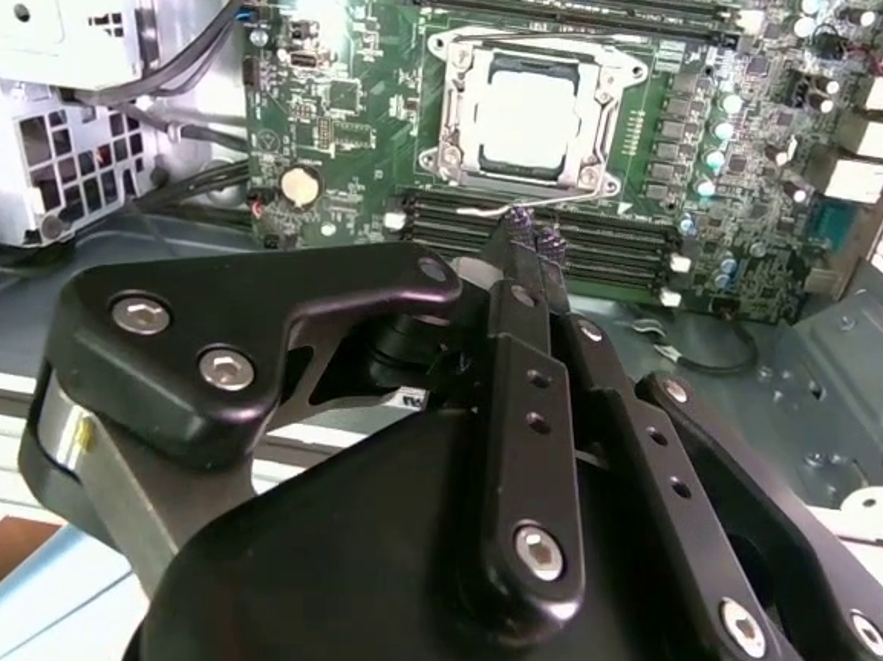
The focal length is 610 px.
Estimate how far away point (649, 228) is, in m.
0.314
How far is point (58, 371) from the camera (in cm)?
7.2
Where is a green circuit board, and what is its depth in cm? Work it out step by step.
Location: (349, 83)
Edges: (248, 128), (834, 128)
Span in pixels = 834 - 248 = 586 px
Physical span ≈ 28.8 cm
Distance = focal length · physical span / span in pixels = 610 · 28.8 / 586 = 30.0 cm
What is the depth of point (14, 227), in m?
0.262
